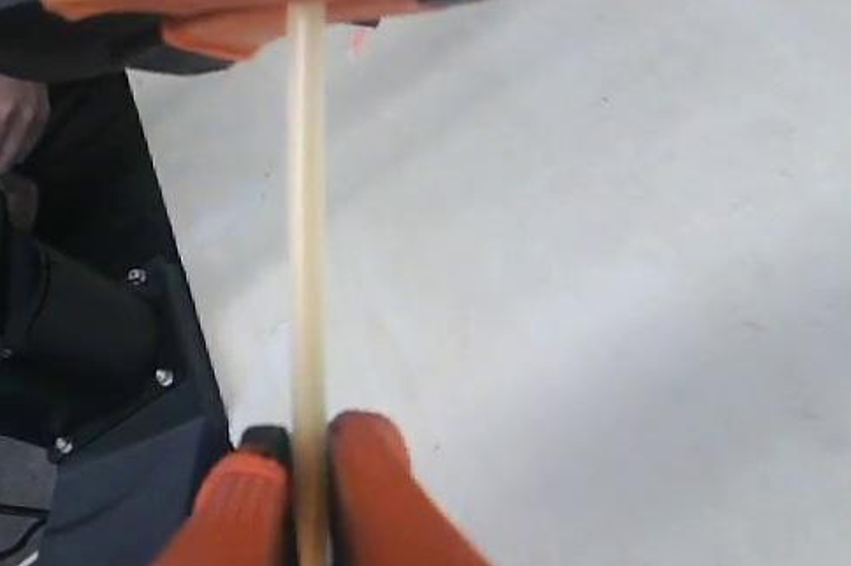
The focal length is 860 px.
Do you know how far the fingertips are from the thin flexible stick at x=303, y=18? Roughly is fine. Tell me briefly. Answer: The separation between the fingertips and the thin flexible stick at x=303, y=18 measures 6 centimeters.
